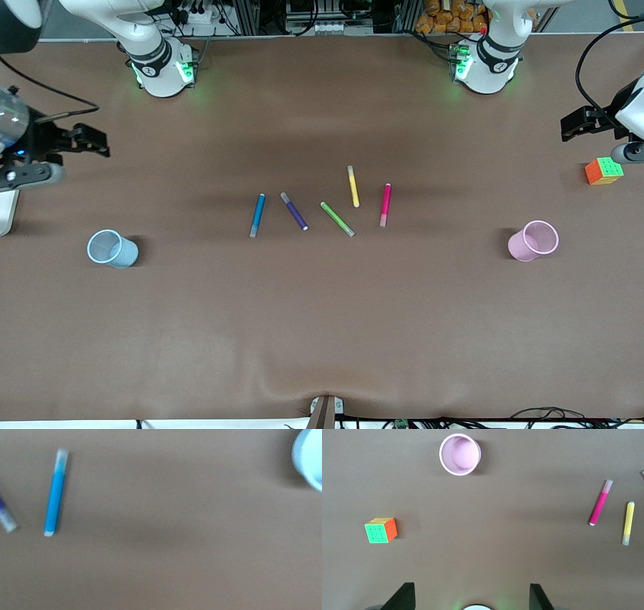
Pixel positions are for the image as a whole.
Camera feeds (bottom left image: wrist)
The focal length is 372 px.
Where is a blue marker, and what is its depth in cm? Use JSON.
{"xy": [55, 492], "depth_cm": 54.7}
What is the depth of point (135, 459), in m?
0.532
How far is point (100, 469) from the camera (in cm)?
54.2
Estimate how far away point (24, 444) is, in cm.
53.9
